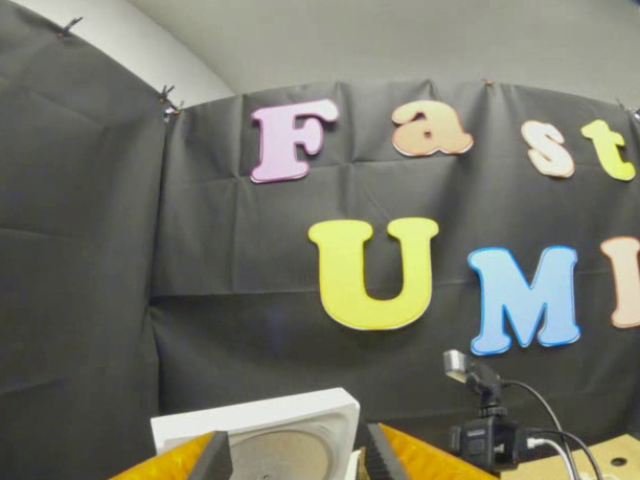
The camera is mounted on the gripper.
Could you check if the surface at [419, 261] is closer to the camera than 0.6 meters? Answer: No
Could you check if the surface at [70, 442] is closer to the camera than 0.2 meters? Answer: No
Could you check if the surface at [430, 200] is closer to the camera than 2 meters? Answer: Yes
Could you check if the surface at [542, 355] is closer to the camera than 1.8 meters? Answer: Yes
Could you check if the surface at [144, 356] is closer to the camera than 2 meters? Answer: Yes
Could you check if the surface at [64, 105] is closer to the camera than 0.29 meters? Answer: No
